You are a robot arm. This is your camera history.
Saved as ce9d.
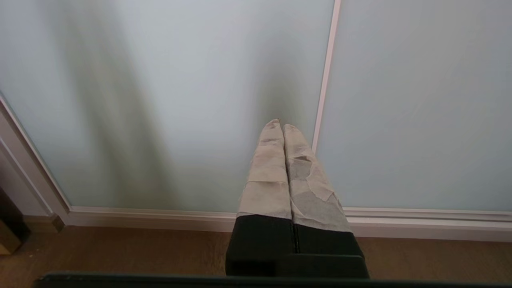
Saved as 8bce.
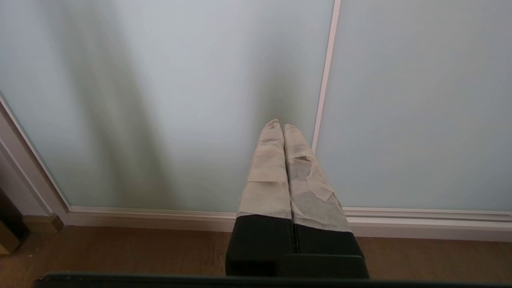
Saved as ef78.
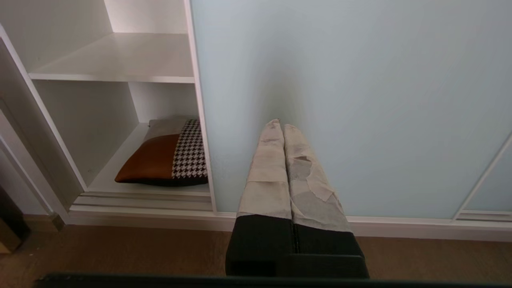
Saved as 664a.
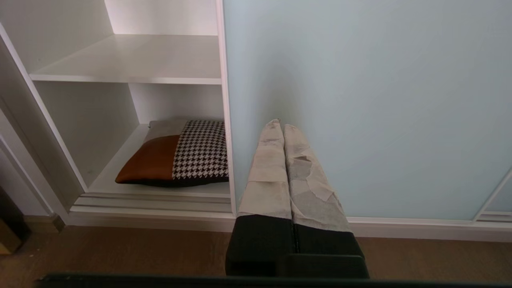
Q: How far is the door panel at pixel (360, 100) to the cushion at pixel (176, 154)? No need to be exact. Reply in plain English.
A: roughly 0.67 metres
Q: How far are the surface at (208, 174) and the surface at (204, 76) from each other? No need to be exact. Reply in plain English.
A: I get 0.36 metres.
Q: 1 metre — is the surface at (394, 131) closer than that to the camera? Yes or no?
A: Yes.
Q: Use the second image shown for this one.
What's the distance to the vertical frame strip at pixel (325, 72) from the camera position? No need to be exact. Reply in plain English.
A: It's 0.59 metres away.
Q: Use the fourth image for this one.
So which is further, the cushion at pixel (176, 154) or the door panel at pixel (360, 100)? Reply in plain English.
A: The farther one is the cushion.
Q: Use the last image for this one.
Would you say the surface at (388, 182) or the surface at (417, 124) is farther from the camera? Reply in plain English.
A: My answer is the surface at (388, 182).
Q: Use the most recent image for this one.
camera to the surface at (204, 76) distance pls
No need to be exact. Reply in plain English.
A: The depth is 0.72 metres.
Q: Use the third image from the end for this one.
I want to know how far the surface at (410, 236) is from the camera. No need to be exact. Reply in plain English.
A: Approximately 0.92 metres.
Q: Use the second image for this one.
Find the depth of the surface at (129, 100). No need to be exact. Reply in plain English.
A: I'd say 0.66 metres.
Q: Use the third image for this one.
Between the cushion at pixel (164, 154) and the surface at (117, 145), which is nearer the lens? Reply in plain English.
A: I'd say the cushion at pixel (164, 154).
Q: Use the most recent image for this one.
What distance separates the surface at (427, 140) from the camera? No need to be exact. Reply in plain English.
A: 0.70 metres.
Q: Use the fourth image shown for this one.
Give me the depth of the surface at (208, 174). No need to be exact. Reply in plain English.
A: Estimated at 0.93 metres.
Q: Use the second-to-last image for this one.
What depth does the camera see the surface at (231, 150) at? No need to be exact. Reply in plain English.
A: The camera is 0.74 metres from the surface at (231, 150).
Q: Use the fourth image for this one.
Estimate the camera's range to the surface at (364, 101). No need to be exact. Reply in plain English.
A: That's 0.64 metres.
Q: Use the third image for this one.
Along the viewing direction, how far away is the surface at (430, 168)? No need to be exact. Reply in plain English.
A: Around 0.75 metres.
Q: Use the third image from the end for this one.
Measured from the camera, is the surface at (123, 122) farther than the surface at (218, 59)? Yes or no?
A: Yes.
